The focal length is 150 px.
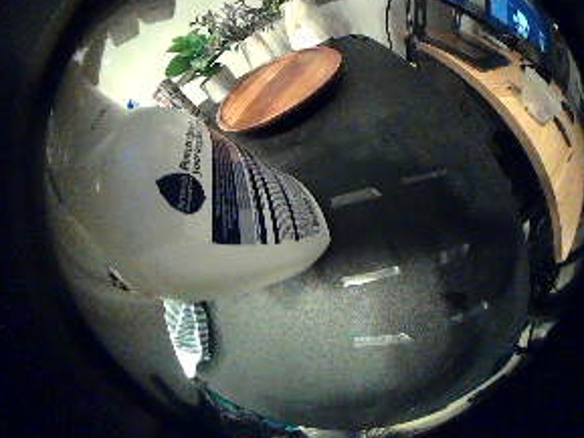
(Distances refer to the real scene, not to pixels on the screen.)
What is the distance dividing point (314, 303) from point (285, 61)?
419 mm

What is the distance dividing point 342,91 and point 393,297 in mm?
274

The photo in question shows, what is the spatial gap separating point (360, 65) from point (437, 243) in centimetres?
31.8

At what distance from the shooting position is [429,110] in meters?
0.103

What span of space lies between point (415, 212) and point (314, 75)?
9.08 inches

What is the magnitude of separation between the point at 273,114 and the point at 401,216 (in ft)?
0.607

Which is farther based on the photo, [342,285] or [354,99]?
[354,99]

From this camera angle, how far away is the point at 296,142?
0.187m

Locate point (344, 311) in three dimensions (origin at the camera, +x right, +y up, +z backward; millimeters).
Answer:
(41, -85, -124)

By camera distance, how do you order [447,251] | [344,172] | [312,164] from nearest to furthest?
1. [447,251]
2. [344,172]
3. [312,164]

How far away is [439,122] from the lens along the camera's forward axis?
9.7 cm

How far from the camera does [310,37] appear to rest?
0.169m

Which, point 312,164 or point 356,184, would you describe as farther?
point 312,164

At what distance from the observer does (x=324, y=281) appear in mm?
137

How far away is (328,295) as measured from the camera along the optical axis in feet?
0.437

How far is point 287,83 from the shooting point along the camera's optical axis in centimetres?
17.8

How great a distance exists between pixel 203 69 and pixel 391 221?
434 mm

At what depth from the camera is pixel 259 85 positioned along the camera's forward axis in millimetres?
217

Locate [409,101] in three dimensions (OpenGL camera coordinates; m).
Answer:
(0.151, 0.144, -0.118)

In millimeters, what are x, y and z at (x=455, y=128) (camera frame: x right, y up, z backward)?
(187, 90, -86)

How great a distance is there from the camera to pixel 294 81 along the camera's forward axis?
0.173m

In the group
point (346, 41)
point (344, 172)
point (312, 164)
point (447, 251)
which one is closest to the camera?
point (447, 251)
